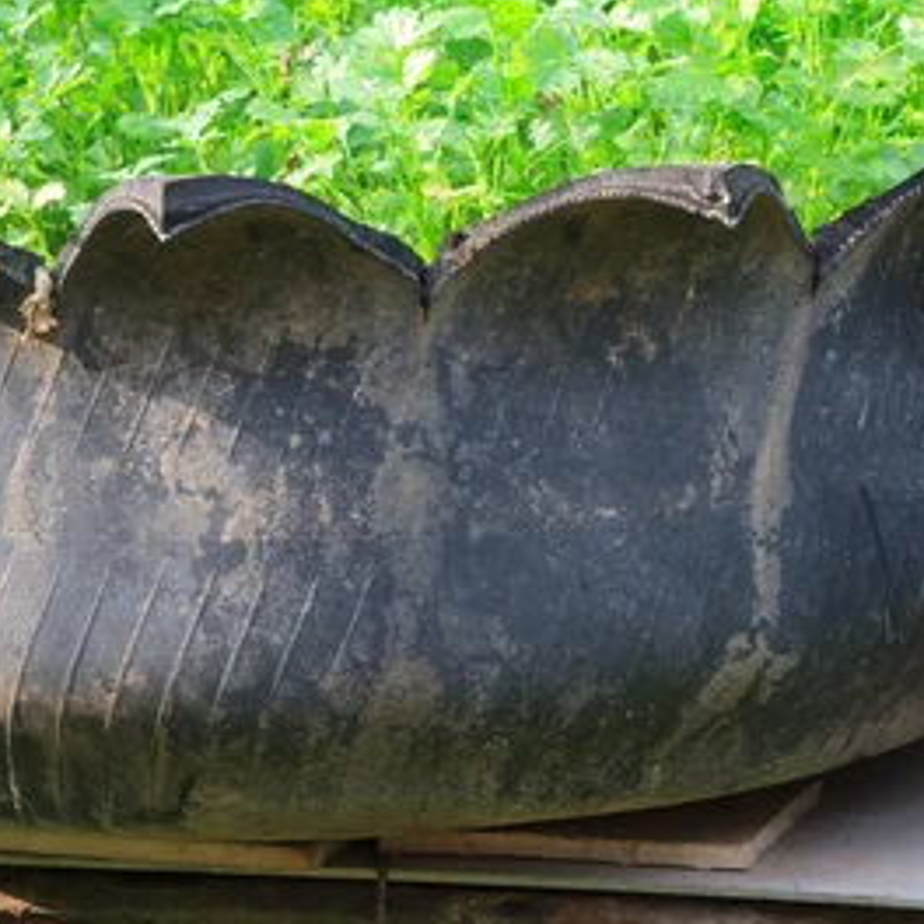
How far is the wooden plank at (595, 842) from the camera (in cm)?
206.4
